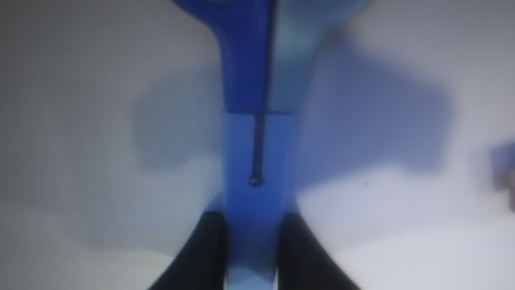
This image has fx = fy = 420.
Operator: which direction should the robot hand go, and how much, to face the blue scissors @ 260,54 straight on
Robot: Translate 0.001 m right and 0.056 m up.
